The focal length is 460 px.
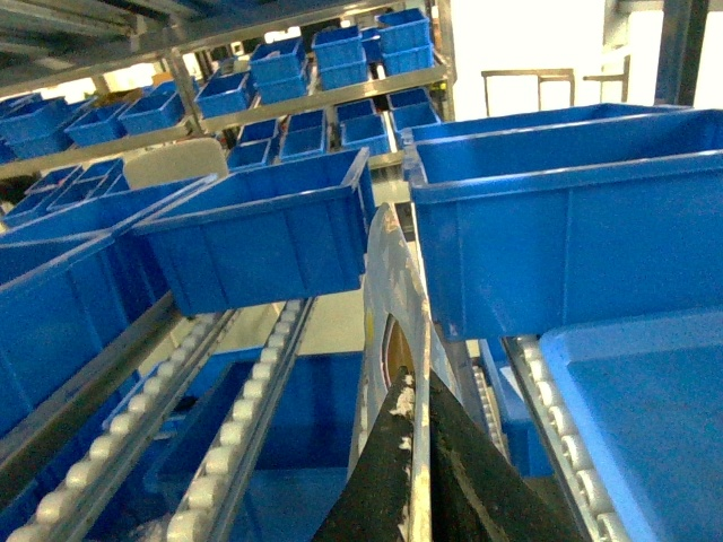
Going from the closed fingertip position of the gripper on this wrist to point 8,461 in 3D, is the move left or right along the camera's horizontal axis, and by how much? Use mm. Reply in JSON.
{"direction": "left", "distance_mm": 380}

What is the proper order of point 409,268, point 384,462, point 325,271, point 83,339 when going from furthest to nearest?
point 325,271 → point 83,339 → point 409,268 → point 384,462

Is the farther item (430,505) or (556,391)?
(556,391)

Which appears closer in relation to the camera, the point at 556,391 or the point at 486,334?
the point at 556,391

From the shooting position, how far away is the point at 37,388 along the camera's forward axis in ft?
1.75

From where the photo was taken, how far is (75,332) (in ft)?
1.94

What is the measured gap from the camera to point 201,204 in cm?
86.3

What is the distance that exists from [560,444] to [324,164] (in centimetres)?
82.8

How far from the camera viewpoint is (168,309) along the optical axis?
0.76 metres

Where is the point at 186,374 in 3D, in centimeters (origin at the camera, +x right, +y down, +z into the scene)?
(-26.1, 13.1, 63.0)

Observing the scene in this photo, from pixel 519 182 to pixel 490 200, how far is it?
0.03 m

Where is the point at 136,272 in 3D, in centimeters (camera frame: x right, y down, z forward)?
(-38.2, -1.2, 72.4)

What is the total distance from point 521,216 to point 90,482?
0.49 meters

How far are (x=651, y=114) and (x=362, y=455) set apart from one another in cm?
84.4

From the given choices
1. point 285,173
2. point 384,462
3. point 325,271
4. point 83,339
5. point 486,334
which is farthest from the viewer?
point 285,173

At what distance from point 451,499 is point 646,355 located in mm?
447

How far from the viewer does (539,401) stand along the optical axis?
0.41 meters

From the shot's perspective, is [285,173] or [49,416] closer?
[49,416]

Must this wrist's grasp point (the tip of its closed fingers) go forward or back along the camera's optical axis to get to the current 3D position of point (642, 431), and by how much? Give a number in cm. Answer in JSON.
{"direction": "forward", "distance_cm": 25.6}

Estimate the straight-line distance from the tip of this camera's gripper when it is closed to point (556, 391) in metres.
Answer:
0.35

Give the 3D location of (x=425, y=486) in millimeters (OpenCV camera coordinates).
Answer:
(8, 31, 67)

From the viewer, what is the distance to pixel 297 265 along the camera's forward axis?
0.72m

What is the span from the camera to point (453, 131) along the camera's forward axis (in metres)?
1.01

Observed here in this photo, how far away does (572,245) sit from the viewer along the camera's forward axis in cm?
43.3

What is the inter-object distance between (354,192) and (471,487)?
2.084 feet

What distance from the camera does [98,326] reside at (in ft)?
2.08

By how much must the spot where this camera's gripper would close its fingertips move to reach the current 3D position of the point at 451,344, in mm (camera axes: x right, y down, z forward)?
(74, 47, 392)
